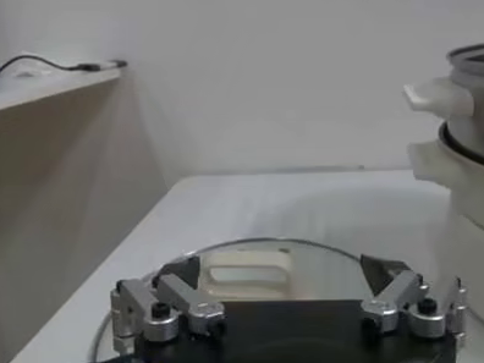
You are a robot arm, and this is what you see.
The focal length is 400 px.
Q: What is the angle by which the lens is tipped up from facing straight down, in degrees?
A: 69
